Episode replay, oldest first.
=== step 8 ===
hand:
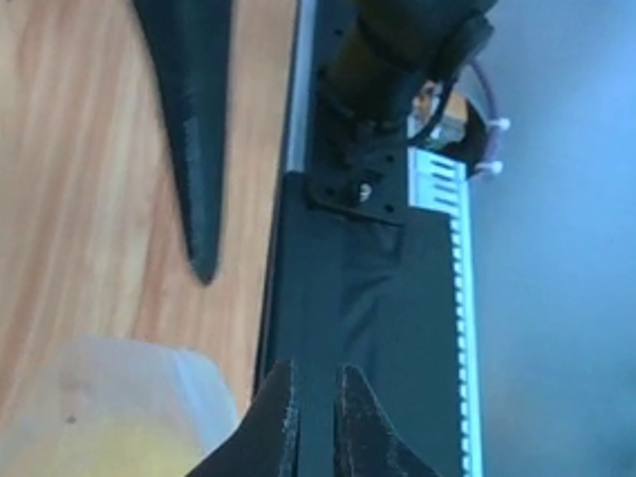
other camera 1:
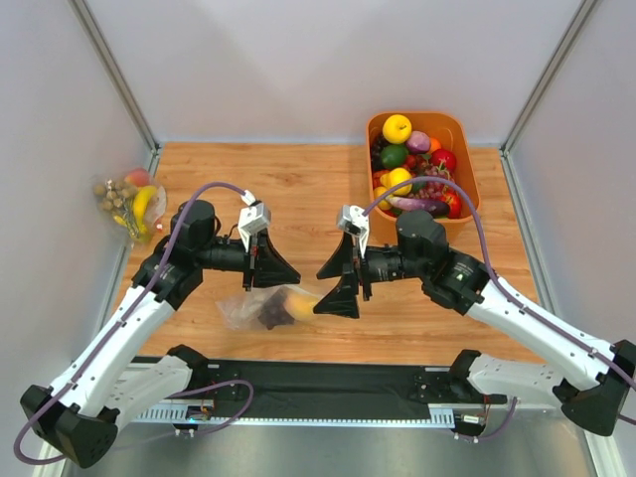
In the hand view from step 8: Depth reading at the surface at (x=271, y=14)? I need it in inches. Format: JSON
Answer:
{"estimate_in": 24.5}
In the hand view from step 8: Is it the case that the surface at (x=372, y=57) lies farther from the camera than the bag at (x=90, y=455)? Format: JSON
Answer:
{"estimate": true}
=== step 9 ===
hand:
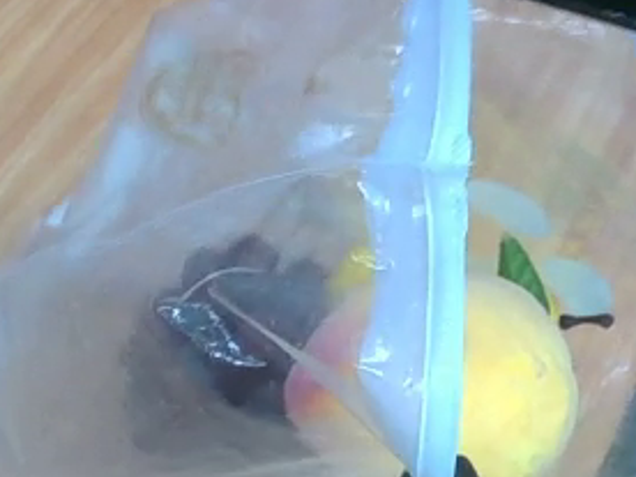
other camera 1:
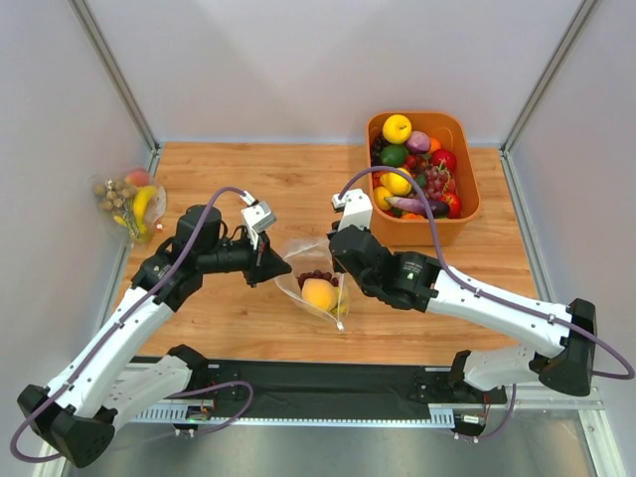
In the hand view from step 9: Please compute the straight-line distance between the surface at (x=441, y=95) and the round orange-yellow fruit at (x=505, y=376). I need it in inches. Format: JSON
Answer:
{"estimate_in": 5.9}
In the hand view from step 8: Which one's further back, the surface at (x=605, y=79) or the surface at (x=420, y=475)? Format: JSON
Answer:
{"estimate": "surface at (x=605, y=79)"}
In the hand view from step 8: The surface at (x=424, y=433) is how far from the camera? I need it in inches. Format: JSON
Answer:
{"estimate_in": 19.2}
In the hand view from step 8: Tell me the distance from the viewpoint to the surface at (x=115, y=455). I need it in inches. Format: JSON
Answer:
{"estimate_in": 16.5}
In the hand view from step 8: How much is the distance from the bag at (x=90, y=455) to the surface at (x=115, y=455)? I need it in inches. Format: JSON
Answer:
{"estimate_in": 0.5}
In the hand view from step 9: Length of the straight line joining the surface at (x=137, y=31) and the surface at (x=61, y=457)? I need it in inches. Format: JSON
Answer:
{"estimate_in": 8.2}
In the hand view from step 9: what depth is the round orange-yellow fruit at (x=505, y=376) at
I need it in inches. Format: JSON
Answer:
{"estimate_in": 10.0}
